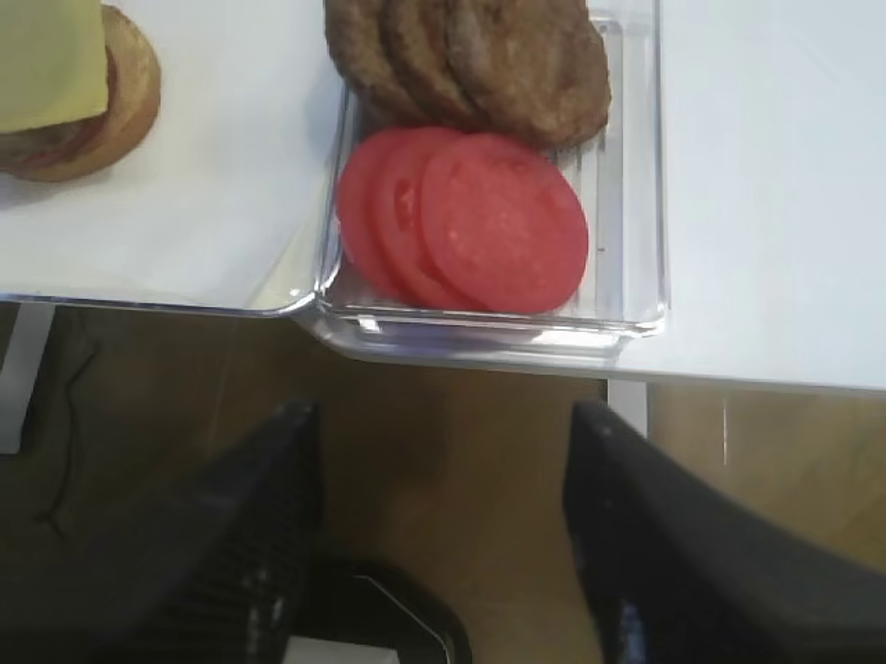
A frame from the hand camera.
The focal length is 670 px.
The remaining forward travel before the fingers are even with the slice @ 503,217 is 17.3cm.
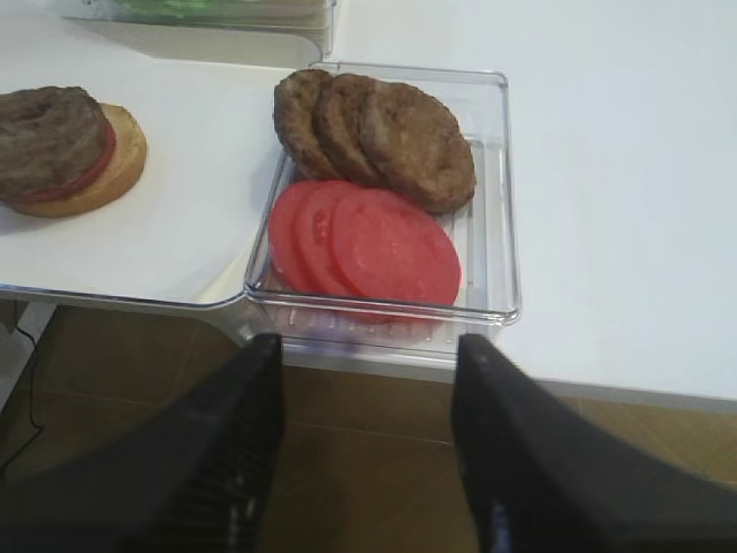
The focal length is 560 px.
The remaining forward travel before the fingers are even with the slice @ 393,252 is 18.0cm.
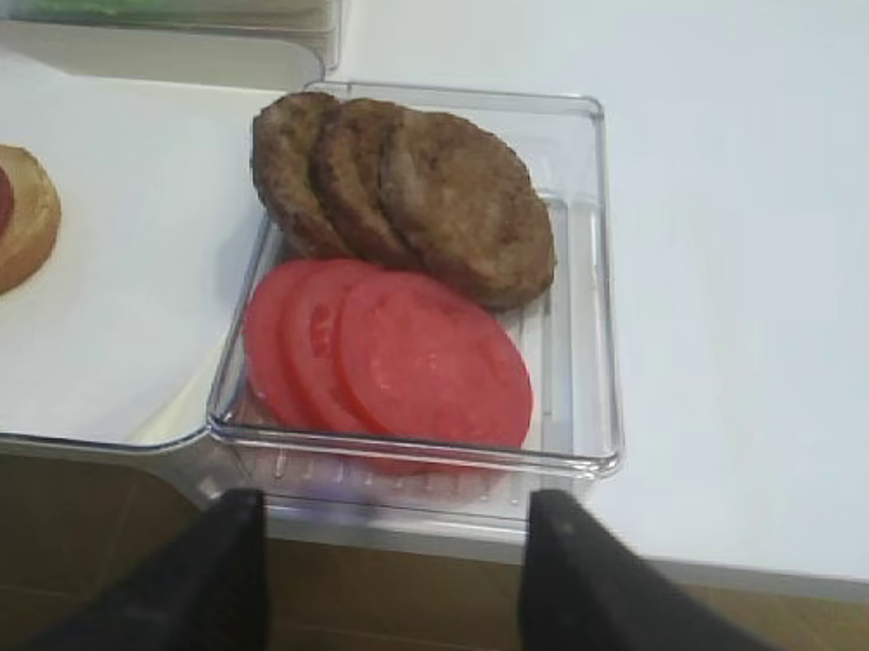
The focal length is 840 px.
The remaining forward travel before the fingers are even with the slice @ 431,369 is 17.9cm.
